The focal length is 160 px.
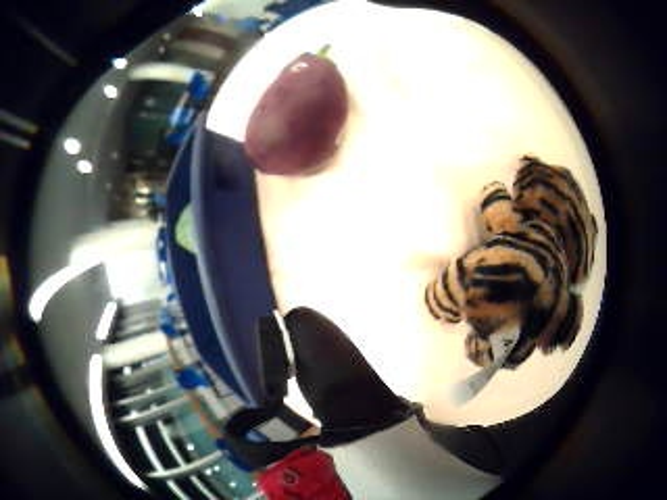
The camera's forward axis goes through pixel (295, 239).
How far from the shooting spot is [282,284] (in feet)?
0.696

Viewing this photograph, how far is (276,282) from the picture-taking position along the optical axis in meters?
0.218
